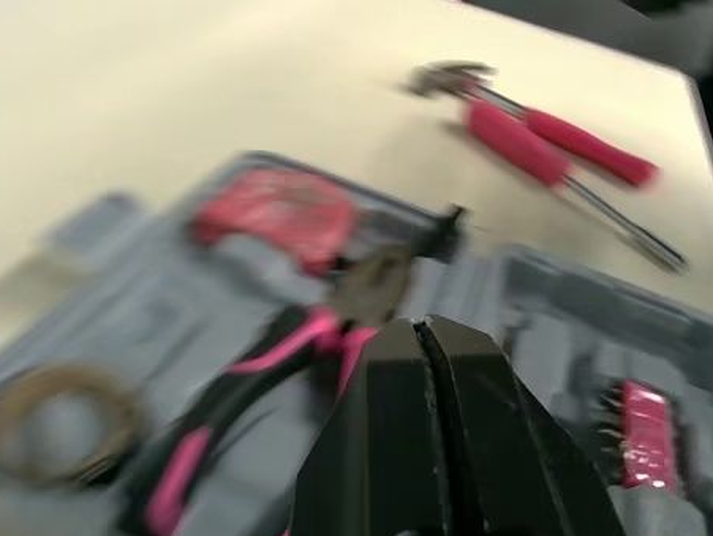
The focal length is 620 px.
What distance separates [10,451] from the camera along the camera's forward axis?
0.536 feet

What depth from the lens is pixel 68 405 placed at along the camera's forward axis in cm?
18.2

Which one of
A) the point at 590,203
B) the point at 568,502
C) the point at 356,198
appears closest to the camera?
the point at 568,502

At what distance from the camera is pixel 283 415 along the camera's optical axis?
200mm

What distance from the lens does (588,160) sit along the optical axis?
418 mm

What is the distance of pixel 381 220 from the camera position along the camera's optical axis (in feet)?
0.958

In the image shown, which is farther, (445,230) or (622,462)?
(445,230)

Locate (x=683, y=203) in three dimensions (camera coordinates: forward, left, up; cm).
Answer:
(39.8, -21.1, 4.2)

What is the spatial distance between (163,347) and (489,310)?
0.124 meters

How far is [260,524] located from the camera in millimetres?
167

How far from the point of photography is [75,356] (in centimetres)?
19.9

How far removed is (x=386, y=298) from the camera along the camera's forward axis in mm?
243

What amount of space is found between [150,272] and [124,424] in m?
0.075

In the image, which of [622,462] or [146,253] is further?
[146,253]

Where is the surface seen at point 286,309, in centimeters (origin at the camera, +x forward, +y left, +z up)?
(22.4, 2.5, -1.5)

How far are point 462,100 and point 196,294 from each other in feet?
0.957

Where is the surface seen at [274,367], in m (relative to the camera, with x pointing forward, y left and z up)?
(0.201, 0.026, -0.032)

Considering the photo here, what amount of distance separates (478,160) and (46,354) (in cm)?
27.7

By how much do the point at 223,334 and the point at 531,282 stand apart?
0.141 meters

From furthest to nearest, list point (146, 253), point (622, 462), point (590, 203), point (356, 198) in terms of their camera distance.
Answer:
point (590, 203)
point (356, 198)
point (146, 253)
point (622, 462)

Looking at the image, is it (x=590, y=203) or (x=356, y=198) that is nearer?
(x=356, y=198)

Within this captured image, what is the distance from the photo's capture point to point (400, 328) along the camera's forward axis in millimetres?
87

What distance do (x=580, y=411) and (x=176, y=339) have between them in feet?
0.485
